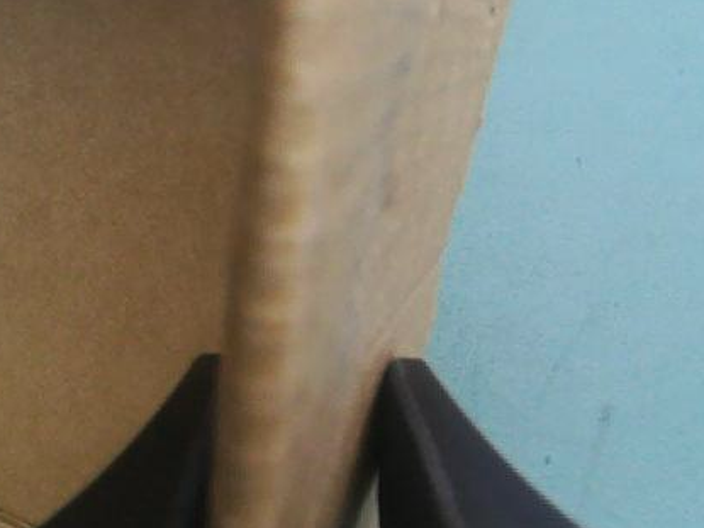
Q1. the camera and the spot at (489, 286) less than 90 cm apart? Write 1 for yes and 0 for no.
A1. 1

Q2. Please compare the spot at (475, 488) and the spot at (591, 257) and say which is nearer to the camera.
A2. The spot at (475, 488)

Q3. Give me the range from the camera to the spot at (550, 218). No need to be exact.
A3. 48 cm

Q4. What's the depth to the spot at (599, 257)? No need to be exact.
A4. 47 cm

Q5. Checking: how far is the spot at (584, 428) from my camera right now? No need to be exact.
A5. 44 cm

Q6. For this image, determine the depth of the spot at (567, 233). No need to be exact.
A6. 48 cm

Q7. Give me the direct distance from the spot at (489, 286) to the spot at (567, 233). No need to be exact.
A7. 5 cm

